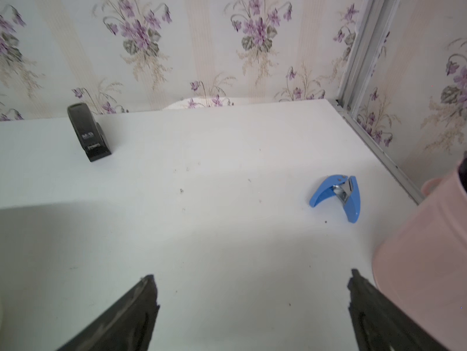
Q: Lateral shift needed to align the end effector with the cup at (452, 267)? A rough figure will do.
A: 12 centimeters right to line up with the cup at (452, 267).
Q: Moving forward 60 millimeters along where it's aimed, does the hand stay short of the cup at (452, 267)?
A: No
